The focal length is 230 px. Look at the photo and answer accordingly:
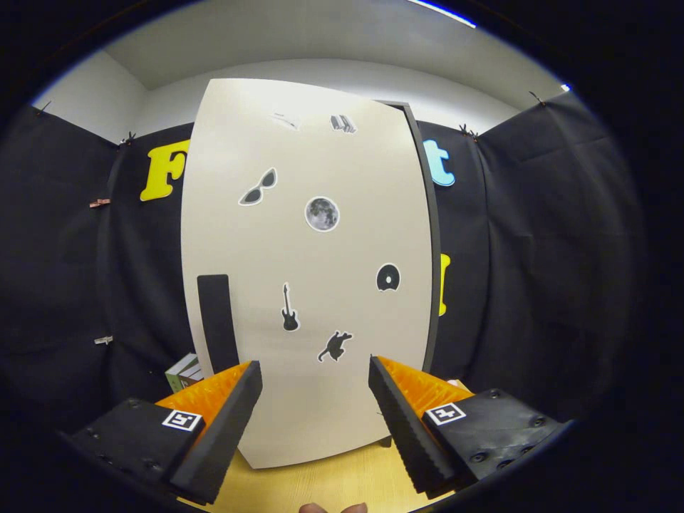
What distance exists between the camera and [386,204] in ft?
1.038

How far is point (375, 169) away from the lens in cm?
31.4

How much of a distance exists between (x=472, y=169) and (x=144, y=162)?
153.9cm

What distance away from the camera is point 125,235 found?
64.6 centimetres

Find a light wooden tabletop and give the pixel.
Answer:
(320,484)

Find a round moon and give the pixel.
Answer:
(321, 214)

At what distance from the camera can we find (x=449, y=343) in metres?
0.942

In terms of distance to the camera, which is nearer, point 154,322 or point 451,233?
point 154,322

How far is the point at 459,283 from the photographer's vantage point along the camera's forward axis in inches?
37.31

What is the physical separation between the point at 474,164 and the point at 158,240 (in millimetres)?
1442

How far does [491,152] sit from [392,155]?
3.213 feet

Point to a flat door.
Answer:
(306, 285)

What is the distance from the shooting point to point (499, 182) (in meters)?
0.881

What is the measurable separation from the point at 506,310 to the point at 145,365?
5.301ft

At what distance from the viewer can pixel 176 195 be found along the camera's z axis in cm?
73.4

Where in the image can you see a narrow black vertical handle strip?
[217, 322]

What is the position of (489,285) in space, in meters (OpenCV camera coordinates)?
(0.699, 0.143, 0.933)

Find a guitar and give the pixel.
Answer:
[287, 312]

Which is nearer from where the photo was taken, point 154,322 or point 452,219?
point 154,322

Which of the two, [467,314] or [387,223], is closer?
[387,223]

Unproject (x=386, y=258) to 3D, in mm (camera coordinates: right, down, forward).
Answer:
(61, 4, 314)

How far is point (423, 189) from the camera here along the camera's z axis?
0.339 meters

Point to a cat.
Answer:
(335, 346)
